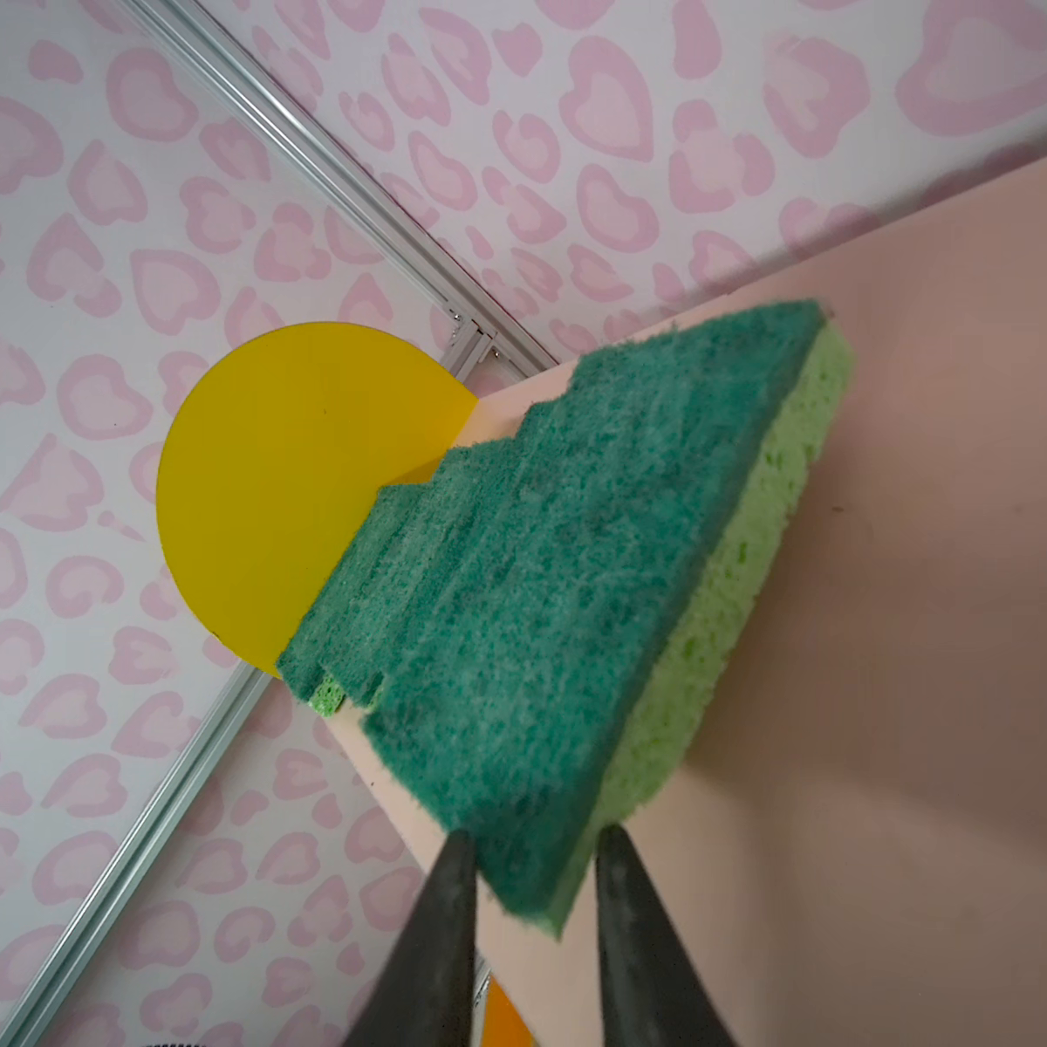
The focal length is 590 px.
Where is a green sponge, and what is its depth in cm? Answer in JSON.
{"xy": [528, 616], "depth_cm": 12.3}
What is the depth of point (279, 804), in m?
0.637
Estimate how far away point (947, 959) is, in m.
0.074
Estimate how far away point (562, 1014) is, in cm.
10.9
